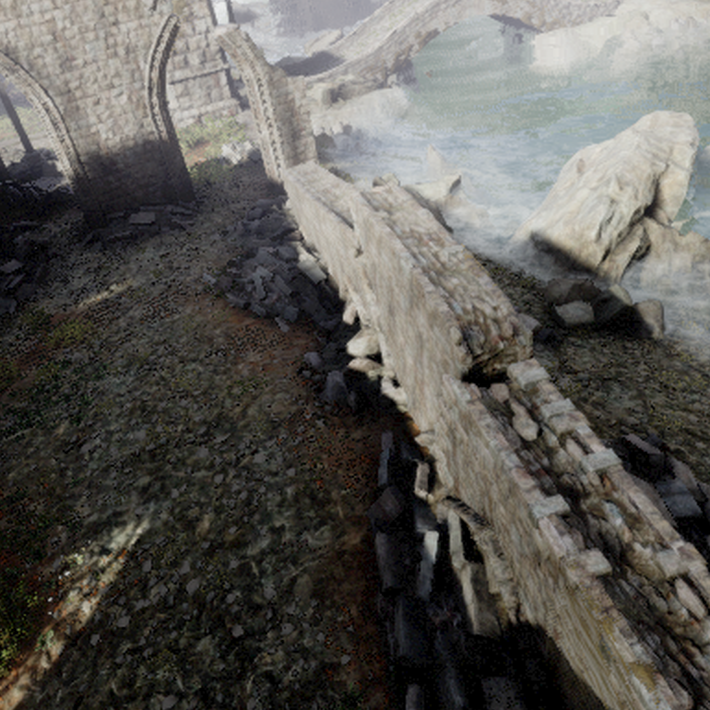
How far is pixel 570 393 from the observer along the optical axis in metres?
9.86

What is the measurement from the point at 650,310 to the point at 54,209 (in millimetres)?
19199

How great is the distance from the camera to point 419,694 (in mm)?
6237

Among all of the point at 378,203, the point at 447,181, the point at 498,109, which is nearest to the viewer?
the point at 378,203

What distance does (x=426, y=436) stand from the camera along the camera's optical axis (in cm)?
830

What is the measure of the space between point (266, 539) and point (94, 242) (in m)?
12.5

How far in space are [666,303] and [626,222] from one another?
2043 millimetres

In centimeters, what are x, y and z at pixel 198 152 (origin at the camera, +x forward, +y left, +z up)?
(2297, 648, 840)

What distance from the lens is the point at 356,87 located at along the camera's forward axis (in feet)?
94.2

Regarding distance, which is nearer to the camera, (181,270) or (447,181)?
(181,270)

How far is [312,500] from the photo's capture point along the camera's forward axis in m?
8.47

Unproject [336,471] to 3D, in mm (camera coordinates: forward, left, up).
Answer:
(8727, 293, -1587)

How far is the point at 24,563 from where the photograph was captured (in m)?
8.43

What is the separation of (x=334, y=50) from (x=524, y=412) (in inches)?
1269

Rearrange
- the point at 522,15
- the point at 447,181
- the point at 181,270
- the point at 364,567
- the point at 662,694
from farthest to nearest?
the point at 522,15, the point at 447,181, the point at 181,270, the point at 364,567, the point at 662,694

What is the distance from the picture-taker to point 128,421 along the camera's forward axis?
34.1 ft

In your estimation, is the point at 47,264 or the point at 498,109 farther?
the point at 498,109

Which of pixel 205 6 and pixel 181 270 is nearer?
pixel 181 270

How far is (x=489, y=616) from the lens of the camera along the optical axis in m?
6.52

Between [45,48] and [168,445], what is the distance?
37.9ft

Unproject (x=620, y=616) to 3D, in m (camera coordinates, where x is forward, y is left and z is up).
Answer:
(4.31, -1.72, -1.67)

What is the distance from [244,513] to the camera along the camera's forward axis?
848cm

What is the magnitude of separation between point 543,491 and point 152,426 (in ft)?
23.4
